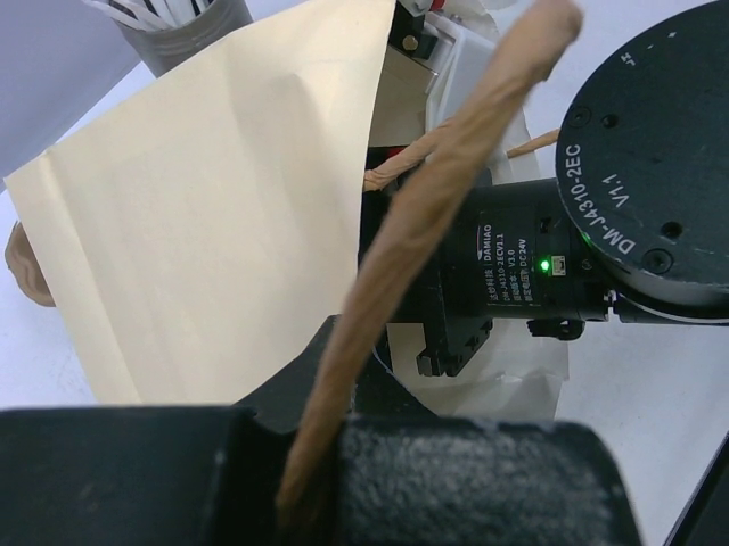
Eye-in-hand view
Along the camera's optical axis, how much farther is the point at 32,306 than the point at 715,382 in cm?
Behind the point at 715,382, at a greater camera distance, sits the point at 32,306, by 10.9 centimetres.
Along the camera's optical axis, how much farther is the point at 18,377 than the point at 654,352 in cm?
Behind the point at 654,352, at a greater camera distance, sits the point at 18,377, by 7.2 centimetres.
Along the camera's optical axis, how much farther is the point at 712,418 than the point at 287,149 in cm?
Behind the point at 287,149, at a greater camera distance, sits the point at 712,418, by 15.3 centimetres.
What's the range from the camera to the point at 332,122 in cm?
In this image, the depth of the point at 332,122 is roughly 16.1 centimetres.
